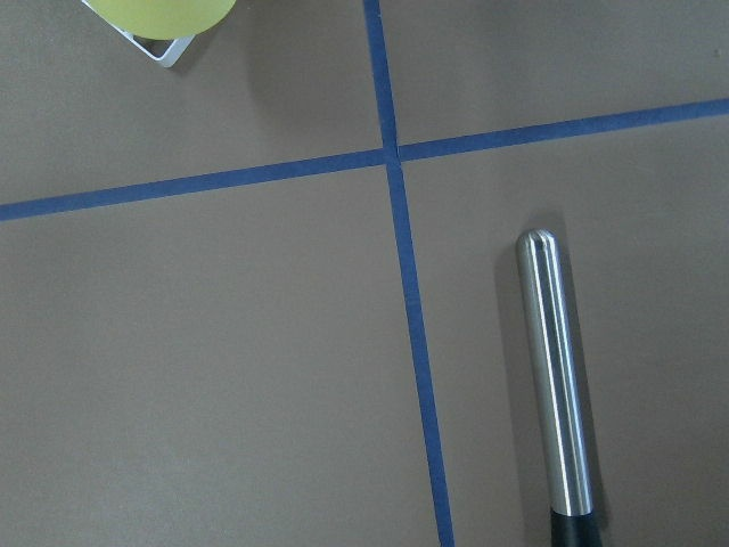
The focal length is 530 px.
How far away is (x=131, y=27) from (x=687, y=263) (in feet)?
1.113

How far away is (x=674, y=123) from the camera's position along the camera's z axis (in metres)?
0.326

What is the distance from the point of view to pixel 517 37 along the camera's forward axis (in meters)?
0.323

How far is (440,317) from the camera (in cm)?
33.5

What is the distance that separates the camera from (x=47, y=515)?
34.6cm

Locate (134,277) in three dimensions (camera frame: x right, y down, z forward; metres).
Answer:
(-0.145, 0.001, 0.335)

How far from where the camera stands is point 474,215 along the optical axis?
33.1 cm

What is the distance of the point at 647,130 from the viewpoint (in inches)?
12.85

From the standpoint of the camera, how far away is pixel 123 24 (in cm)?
24.2

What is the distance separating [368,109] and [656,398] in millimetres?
258

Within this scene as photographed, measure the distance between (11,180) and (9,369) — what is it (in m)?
0.121

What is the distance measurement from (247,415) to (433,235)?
165 millimetres

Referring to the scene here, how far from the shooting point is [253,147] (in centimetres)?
32.9

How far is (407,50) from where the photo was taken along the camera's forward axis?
12.76 inches

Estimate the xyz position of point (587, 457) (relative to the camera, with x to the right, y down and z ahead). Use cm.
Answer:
(14.3, 11.7, 34.1)

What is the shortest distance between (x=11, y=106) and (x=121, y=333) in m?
0.157

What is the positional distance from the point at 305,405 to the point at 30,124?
9.69 inches

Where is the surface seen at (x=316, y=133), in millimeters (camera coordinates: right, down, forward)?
(-30, -88, 328)
